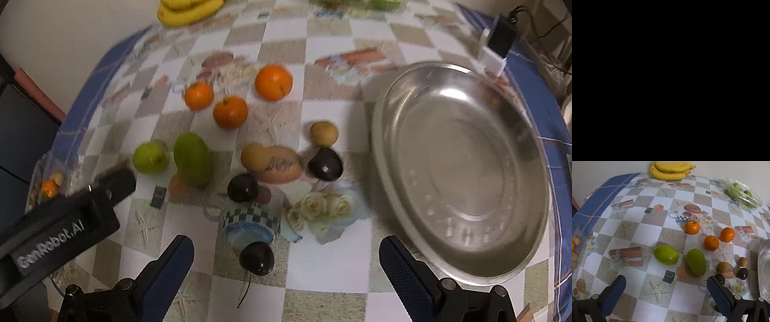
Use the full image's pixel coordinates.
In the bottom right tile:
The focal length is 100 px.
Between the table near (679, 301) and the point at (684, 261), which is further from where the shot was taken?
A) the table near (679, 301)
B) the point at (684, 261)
B
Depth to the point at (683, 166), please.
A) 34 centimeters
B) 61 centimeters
A
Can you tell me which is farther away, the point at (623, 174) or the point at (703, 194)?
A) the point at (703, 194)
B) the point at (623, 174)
B
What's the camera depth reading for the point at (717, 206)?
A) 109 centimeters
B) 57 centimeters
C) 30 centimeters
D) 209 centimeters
C
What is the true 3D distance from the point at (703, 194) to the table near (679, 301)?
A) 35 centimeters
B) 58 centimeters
A
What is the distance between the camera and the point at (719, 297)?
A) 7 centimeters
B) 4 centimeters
A
